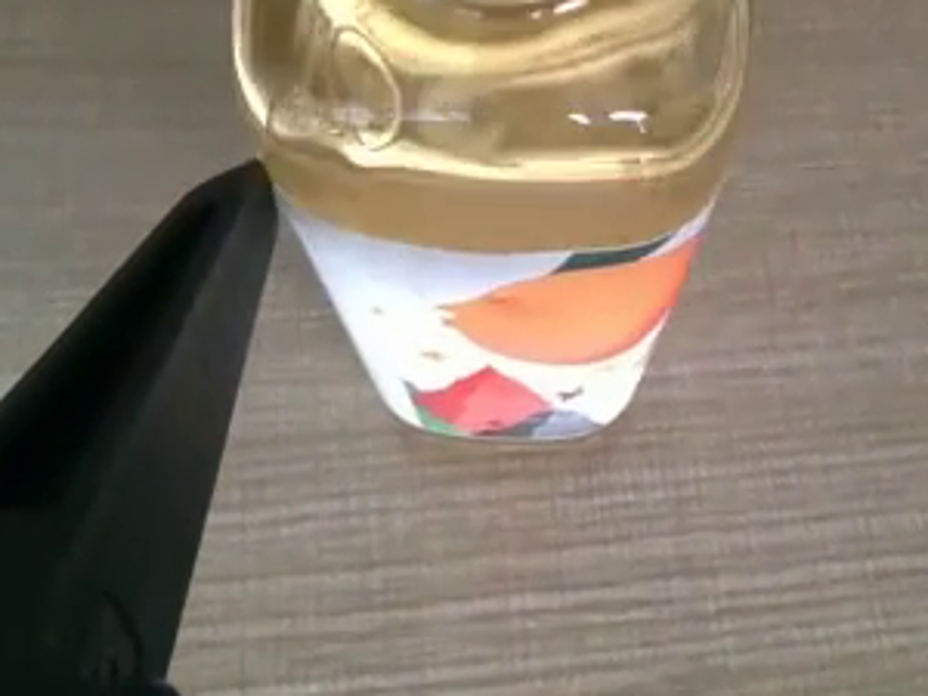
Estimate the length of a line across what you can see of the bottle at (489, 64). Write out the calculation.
Actual size ≈ 6.0 cm
Endpoints: (233, 64), (743, 64)
Size in the image = 743 − 233 = 510 px
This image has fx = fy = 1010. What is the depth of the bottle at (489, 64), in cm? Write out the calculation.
Depth = focal length × actual size / size in the image = 1010 × 6.0 / 510 = 11.9 cm
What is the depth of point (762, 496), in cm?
23.7
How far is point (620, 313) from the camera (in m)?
0.149
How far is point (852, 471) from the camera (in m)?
0.242
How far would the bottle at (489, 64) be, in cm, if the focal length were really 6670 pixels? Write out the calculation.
Depth = focal length × actual size / size in the image = 6670 × 6.0 / 510 = 78.5 cm
